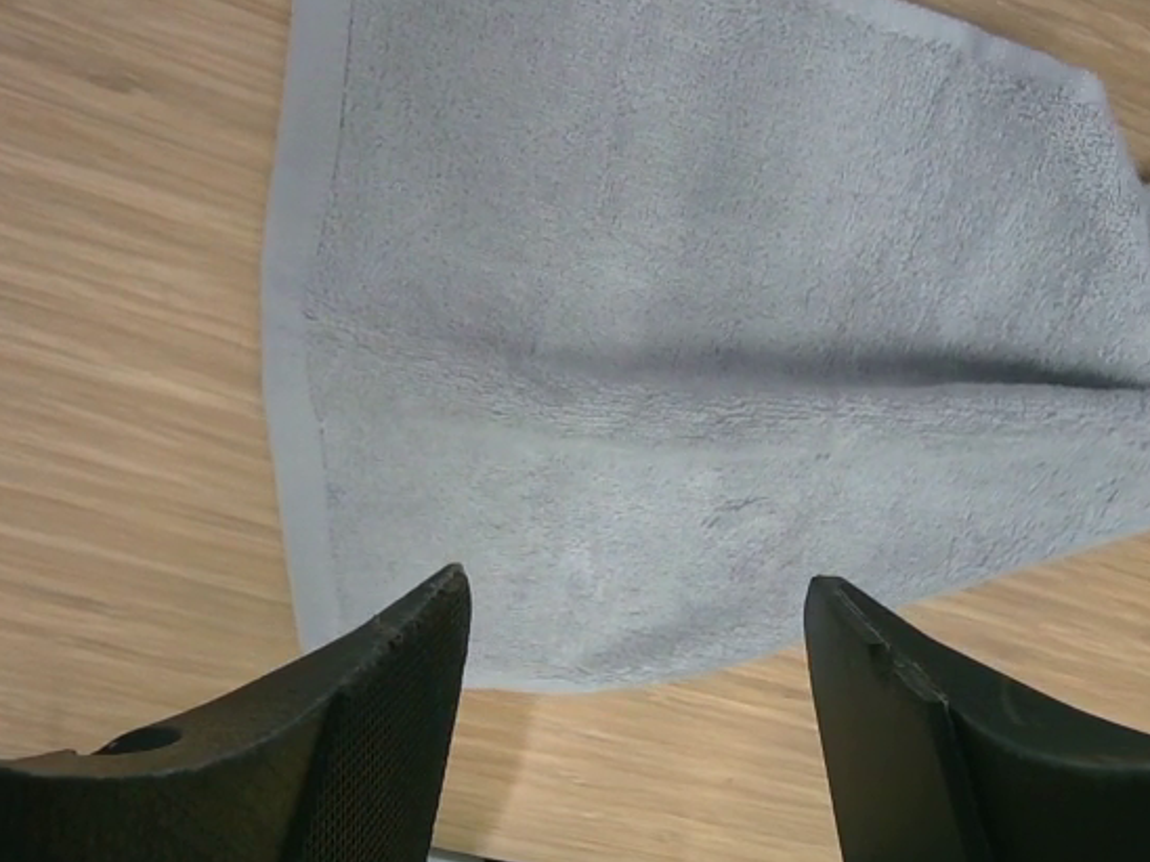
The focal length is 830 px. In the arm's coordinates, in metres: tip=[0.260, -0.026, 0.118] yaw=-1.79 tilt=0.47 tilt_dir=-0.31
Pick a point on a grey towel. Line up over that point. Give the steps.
Grey towel: at (691, 294)
Where the gripper would land: (631, 405)
Offset right in the picture ~ 0.017 m
Offset up in the picture ~ 0.033 m
Picture right, in the arm's axes = (cos(yaw), sin(yaw)) = (cos(-1.79), sin(-1.79)) = (-0.217, -0.976)
Picture up, in the arm's axes = (-sin(yaw), cos(yaw)) = (0.976, -0.217)
Move = offset right * picture right + offset up * picture up = 0.017 * (-0.217, -0.976) + 0.033 * (0.976, -0.217) = (0.029, -0.024) m
Goal = tip + move = (0.260, -0.026) + (0.029, -0.024) = (0.289, -0.050) m
Length of the move = sqrt(0.029**2 + (-0.024)**2) = 0.038 m
Lined up already (within 0.02 m)? 0.038 >= 0.02, so no
